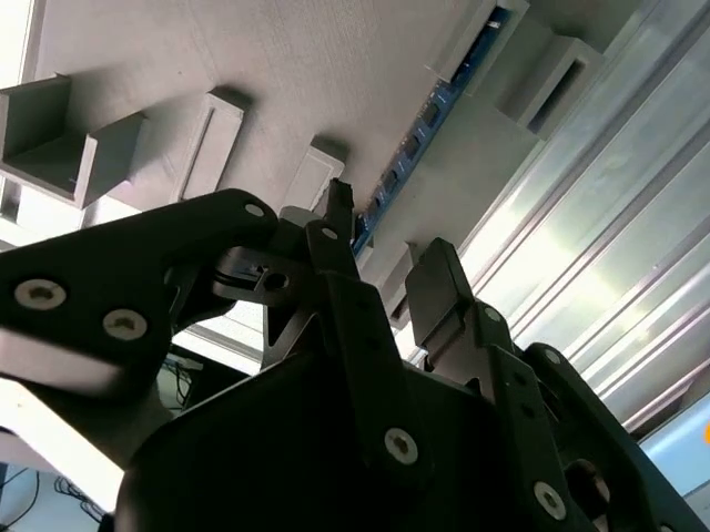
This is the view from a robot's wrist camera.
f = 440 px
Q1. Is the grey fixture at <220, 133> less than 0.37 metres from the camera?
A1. yep

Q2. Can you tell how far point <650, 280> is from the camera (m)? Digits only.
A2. 0.240

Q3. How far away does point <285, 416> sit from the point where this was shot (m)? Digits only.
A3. 0.070

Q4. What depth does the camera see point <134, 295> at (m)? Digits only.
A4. 0.073

